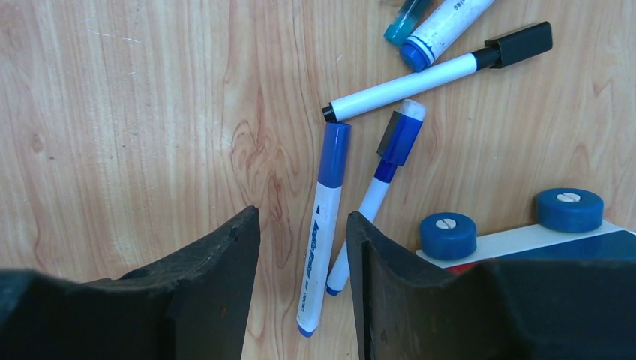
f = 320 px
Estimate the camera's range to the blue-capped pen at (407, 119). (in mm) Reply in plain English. Looks like 144 mm.
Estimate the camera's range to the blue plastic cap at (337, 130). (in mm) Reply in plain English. Looks like 148 mm.
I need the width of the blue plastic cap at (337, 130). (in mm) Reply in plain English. That'd be about 12 mm.
